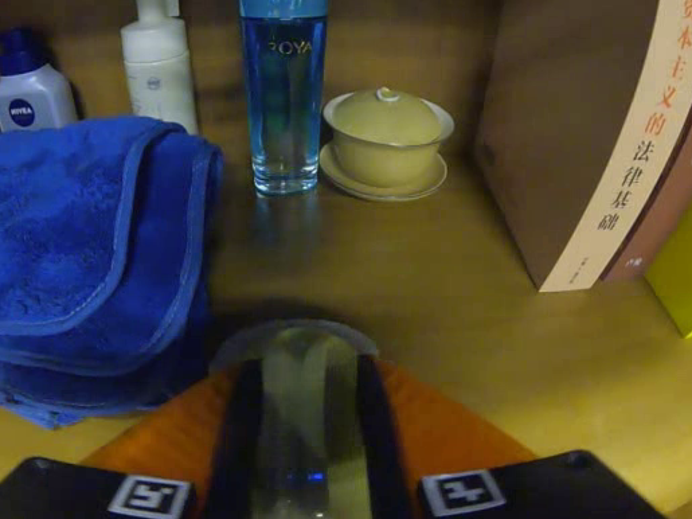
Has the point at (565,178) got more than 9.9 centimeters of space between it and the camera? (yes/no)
Yes.

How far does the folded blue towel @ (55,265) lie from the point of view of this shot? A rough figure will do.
About 15 centimeters.

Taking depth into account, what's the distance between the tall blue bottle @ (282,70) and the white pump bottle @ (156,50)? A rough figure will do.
About 9 centimeters.

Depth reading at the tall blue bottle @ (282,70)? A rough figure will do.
About 24 centimeters.

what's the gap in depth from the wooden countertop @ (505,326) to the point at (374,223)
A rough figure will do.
About 6 centimeters.

